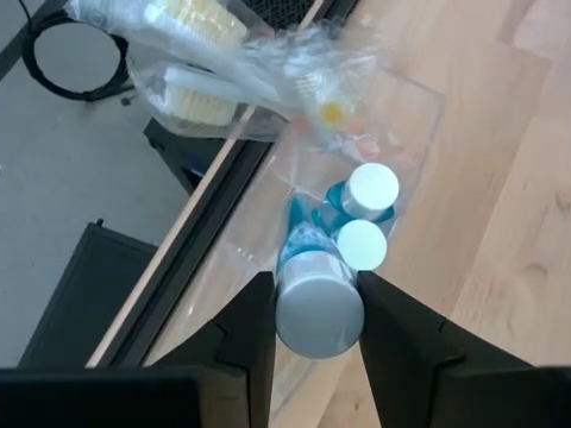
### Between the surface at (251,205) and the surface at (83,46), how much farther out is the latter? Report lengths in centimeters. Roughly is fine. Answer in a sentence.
The range offset of the surface at (83,46) beyond the surface at (251,205) is 97 cm.

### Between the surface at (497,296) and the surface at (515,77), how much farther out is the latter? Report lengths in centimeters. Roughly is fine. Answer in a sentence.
The range offset of the surface at (515,77) beyond the surface at (497,296) is 4 cm.

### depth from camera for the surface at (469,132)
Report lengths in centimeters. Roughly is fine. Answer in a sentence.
Measured from the camera, the surface at (469,132) is 28 cm away.

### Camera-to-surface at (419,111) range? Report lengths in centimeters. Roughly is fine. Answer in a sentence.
Looking through the camera, the surface at (419,111) is about 28 cm away.

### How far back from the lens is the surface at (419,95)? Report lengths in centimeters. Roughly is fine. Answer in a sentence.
The distance between the lens and the surface at (419,95) is 28 cm.

